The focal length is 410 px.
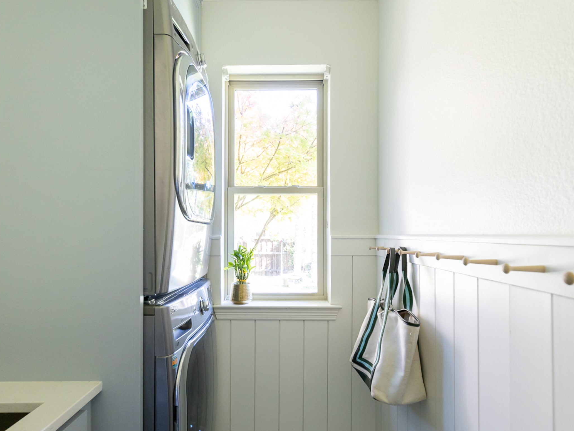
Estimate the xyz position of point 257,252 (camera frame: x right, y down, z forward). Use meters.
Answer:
(-0.16, 0.20, 2.20)

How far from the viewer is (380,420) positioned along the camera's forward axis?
1898 millimetres

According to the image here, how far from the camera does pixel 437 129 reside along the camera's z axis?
50.8 inches

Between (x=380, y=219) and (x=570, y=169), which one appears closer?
(x=570, y=169)

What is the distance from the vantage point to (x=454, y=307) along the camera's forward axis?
112 centimetres

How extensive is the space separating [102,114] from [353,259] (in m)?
1.30

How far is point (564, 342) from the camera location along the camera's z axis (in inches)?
26.9

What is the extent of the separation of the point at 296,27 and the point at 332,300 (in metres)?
1.36

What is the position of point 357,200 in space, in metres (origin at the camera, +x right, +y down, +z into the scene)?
(0.35, -0.07, 2.06)

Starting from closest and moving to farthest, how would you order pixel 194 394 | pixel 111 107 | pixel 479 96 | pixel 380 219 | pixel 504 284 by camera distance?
pixel 504 284 → pixel 479 96 → pixel 111 107 → pixel 194 394 → pixel 380 219

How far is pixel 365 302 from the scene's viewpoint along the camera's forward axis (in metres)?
2.02

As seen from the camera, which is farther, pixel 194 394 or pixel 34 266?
pixel 194 394

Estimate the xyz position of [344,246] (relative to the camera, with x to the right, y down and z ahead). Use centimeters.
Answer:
(28, 15, 204)

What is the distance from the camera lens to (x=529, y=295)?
772mm

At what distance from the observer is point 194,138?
1492mm

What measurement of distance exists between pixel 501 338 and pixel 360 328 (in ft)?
3.64

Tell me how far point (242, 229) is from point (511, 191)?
1.52 metres

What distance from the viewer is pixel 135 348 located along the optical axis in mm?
1168

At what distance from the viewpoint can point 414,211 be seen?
4.94 feet

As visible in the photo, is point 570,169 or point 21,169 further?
point 21,169

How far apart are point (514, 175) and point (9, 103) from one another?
1.32 meters

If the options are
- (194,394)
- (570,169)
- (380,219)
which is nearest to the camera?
(570,169)

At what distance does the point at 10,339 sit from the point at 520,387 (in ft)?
4.25
